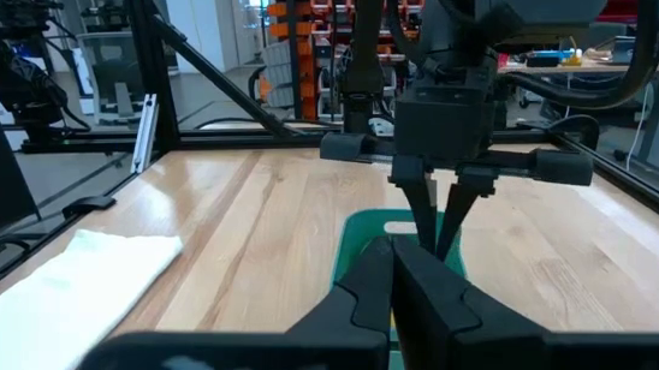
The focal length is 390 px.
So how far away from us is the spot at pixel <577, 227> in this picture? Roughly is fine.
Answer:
43 cm.
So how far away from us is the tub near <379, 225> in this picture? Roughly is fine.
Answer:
36 cm.
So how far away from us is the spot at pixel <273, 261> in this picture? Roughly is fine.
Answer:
40 cm.
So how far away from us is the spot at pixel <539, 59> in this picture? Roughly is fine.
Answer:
221 cm.
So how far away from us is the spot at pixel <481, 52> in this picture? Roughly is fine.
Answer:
24 cm.
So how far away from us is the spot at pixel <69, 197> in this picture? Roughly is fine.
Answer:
258 cm.
